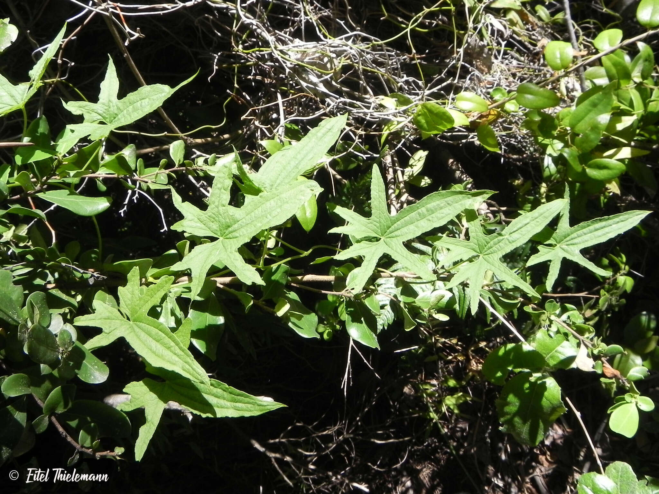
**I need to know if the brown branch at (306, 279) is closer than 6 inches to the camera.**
no

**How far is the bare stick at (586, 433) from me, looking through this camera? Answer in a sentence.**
The bare stick at (586, 433) has a depth from the camera of 13 inches.

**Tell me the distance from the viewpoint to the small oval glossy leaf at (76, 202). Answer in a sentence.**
Seen from the camera, the small oval glossy leaf at (76, 202) lies at a depth of 11 inches.

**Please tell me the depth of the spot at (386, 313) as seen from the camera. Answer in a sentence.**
The estimated depth of the spot at (386, 313) from the camera is 13 inches.

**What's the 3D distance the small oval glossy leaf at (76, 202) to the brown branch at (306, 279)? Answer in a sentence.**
A string stretched from the small oval glossy leaf at (76, 202) to the brown branch at (306, 279) would measure 5 inches.

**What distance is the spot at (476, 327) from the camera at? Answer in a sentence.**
Along the camera's viewing axis, the spot at (476, 327) is 17 inches out.

